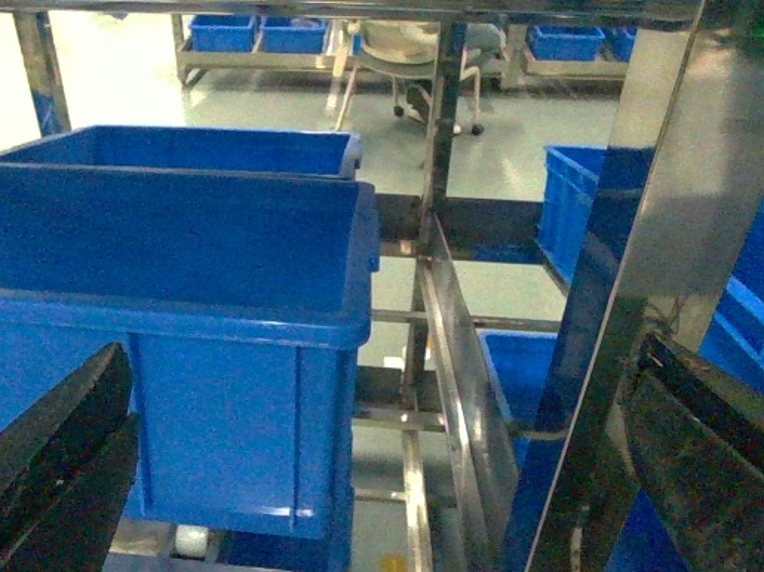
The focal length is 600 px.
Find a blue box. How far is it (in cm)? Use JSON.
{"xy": [163, 148], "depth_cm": 101.7}
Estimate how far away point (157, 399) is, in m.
0.37
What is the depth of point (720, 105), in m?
0.17
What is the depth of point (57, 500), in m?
0.08
